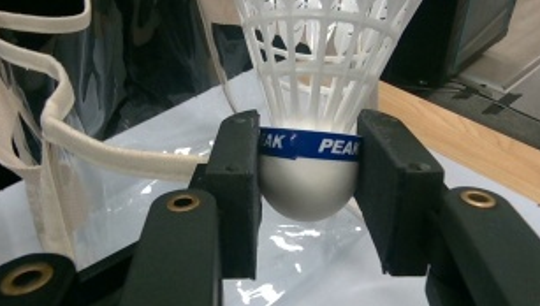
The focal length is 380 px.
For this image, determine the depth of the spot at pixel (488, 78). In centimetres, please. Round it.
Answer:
175
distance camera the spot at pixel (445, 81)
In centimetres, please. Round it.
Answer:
168
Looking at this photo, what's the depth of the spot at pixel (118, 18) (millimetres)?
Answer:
339
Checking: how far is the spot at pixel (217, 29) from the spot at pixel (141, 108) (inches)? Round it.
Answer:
5
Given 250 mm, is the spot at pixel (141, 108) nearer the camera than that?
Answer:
No.
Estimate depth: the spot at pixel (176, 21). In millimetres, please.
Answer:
362
